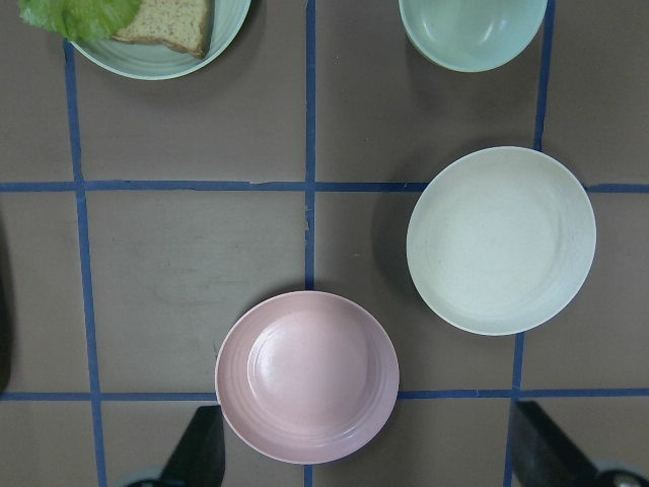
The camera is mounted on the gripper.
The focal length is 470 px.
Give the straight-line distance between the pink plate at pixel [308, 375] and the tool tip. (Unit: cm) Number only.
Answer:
39.0
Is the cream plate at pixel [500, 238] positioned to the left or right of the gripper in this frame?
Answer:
right
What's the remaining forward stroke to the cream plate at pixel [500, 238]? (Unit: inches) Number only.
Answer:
14.2
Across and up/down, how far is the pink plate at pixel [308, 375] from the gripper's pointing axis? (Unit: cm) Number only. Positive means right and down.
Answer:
-3.6, 13.4
